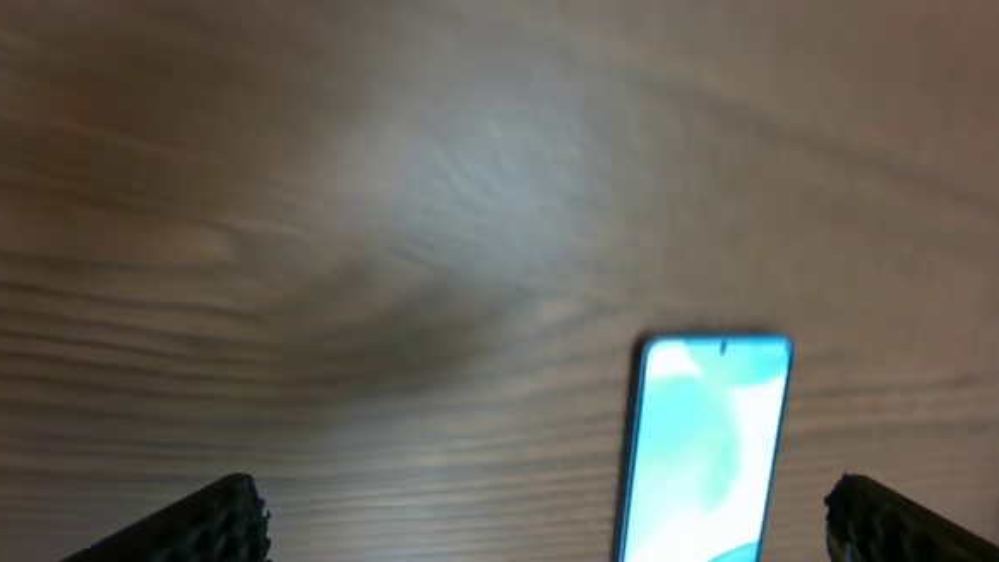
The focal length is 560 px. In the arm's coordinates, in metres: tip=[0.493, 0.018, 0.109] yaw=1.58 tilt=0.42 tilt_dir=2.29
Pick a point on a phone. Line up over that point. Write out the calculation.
Phone: at (710, 377)
Going straight down, the gripper lands at: (426, 346)
Gap right in the image ≈ 0.117 m
Gap up in the image ≈ -0.020 m
Image right, in the arm's axes = (cos(yaw), sin(yaw)) = (cos(1.58), sin(1.58)) = (-0.009, 1.000)
Image up, in the arm's axes = (-sin(yaw), cos(yaw)) = (-1.000, -0.009)
Move = gap right × image right + gap up × image up = 0.117 × (-0.009, 1.000) + (-0.020) × (-1.000, -0.009) = (0.019, 0.117) m
Goal = tip + move = (0.493, 0.018) + (0.019, 0.117) = (0.512, 0.135) m
Length of the move = √(0.019² + 0.117²) = 0.119 m
Lined up before the move (within 0.02 m)? 0.119 ≥ 0.02, so no
